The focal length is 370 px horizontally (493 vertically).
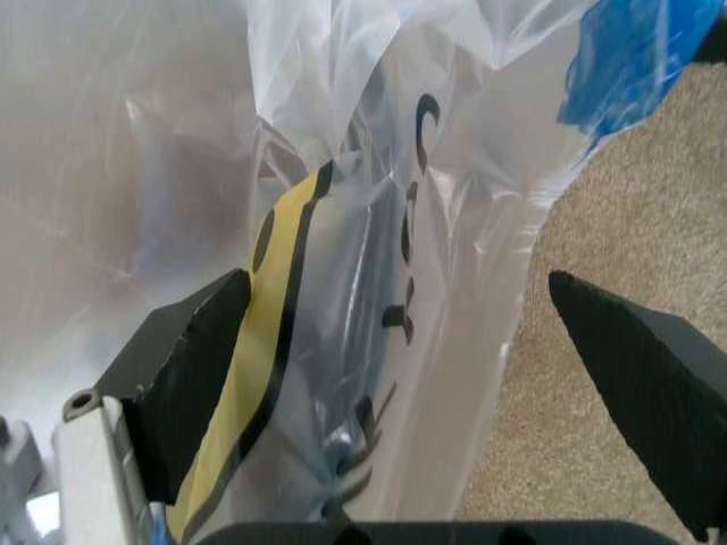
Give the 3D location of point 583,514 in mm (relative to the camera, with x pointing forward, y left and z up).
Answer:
(315, -194, -155)

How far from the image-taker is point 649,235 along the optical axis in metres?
0.341

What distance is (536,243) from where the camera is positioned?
358 mm

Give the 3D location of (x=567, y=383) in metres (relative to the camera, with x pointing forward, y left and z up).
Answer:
(0.333, -0.190, -0.074)

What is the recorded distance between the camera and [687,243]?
13.18 inches

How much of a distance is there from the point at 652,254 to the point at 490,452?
0.205m

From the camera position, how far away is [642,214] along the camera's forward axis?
1.132ft

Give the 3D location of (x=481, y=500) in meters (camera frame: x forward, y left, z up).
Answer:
(0.328, -0.109, -0.151)

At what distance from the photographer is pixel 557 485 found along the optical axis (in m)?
0.320

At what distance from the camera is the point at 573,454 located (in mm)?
322

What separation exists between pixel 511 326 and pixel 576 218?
10.3 centimetres

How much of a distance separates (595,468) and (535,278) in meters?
0.134

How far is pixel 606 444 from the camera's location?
1.048 feet

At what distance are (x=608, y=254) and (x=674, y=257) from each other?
0.056 meters

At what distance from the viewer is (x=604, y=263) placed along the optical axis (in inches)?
13.57

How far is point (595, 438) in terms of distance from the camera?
1.055 ft

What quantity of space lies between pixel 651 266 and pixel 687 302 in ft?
0.121

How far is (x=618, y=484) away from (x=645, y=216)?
0.186 metres
